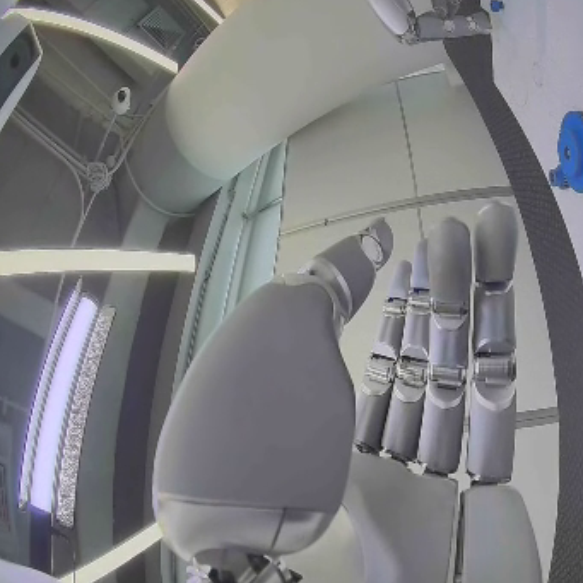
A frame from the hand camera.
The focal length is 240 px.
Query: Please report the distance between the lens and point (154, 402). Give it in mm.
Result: 1597
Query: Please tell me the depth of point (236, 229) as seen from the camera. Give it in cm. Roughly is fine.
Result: 200
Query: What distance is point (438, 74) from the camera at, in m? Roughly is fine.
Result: 1.14
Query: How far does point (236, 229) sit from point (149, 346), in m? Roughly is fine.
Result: 1.04
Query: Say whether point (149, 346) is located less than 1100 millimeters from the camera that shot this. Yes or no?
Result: no
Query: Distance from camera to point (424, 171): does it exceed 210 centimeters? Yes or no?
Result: no
